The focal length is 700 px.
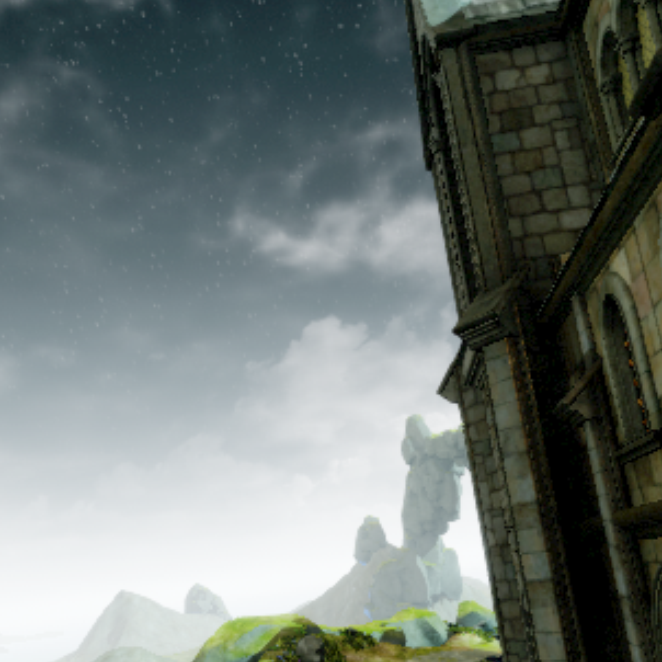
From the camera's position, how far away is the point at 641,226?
315 inches

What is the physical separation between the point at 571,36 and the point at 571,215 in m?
3.31

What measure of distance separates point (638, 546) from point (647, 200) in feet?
14.7

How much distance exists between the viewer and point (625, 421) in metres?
8.98

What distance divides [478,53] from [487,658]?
82.3ft

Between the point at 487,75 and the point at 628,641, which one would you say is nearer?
the point at 628,641

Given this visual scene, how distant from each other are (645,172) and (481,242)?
537 cm

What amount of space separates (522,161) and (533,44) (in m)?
2.40

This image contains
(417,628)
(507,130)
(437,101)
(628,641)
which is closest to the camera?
(628,641)

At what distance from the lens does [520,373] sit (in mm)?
11474

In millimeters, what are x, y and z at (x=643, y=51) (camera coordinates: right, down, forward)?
(4828, -4201, 11461)

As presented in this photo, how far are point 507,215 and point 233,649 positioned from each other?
900 inches

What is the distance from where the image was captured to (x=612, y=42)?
1230 cm

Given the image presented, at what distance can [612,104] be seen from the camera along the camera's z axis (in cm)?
1232

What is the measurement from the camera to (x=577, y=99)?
13.5 m

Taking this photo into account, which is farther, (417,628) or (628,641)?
(417,628)

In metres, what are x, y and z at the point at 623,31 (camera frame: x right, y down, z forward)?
(4.57, -4.55, 11.62)

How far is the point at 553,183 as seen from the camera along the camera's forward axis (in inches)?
511

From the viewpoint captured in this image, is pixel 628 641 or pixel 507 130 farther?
pixel 507 130

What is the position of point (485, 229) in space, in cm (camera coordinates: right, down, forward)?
(275, -171, 1275)

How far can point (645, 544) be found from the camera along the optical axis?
8.76 meters

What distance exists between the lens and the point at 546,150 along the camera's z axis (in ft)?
43.3

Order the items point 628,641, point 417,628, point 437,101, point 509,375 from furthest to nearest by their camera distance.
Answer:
point 417,628 → point 437,101 → point 509,375 → point 628,641
